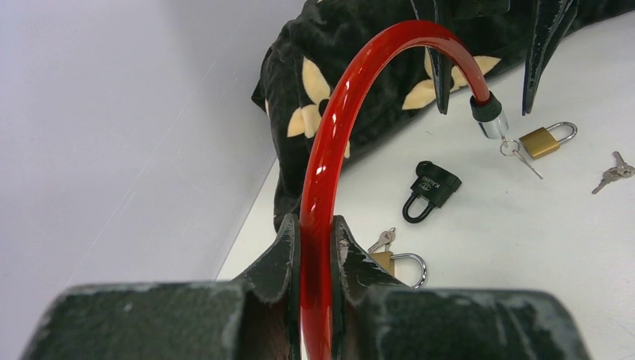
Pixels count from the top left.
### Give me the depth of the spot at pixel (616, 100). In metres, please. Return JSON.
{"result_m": 0.383}

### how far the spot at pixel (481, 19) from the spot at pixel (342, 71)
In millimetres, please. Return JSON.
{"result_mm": 214}

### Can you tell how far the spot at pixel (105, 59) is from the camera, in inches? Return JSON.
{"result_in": 22.7}

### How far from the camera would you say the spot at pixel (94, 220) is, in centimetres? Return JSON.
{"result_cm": 56.4}

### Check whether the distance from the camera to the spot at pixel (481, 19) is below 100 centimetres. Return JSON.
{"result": true}

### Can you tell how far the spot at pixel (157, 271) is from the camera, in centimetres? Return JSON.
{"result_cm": 63.9}

